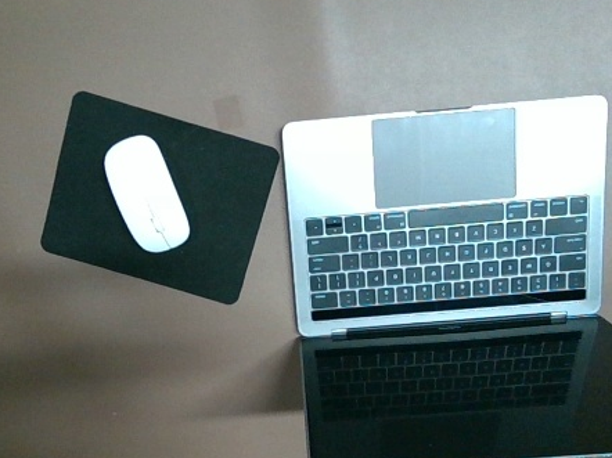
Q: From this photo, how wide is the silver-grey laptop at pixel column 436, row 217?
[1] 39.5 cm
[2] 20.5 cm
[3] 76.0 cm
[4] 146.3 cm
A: 2
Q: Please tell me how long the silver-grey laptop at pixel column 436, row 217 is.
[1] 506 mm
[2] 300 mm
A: 2
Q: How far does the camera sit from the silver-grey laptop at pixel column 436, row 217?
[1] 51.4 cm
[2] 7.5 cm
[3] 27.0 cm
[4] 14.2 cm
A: 1
